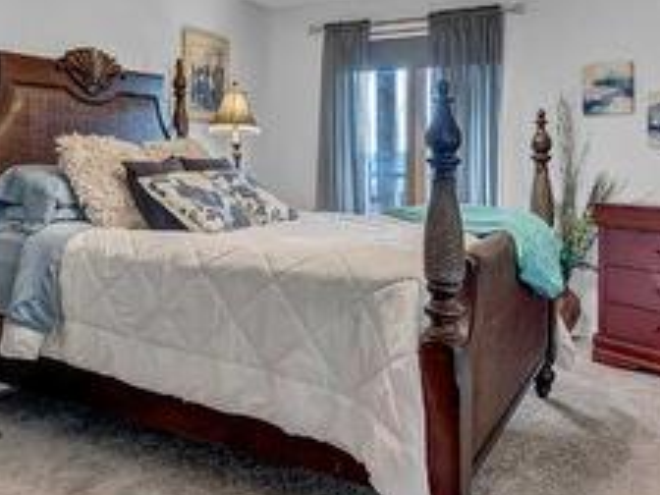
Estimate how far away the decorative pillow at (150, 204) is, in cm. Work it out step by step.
Opposite edges: (154, 160), (154, 230)
Real span ≈ 28.9 cm
Span in pixels = 230 - 160 = 70 px
Focal length ≈ 700 px
Distance = focal length · real span / span in pixels = 700 · 28.9 / 70 = 289.0 cm
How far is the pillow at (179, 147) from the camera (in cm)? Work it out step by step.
Opposite edges: (143, 147), (209, 147)
Real span ≈ 33.5 cm
Span in pixels = 209 - 143 = 66 px
Distance = focal length · real span / span in pixels = 700 · 33.5 / 66 = 355.3 cm
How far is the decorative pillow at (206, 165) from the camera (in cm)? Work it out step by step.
Opposite edges: (180, 163), (234, 165)
Real span ≈ 26.1 cm
Span in pixels = √((234 - 180)² + (165 - 163)²) = 54 px
Distance = focal length · real span / span in pixels = 700 · 26.1 / 54 = 338.3 cm
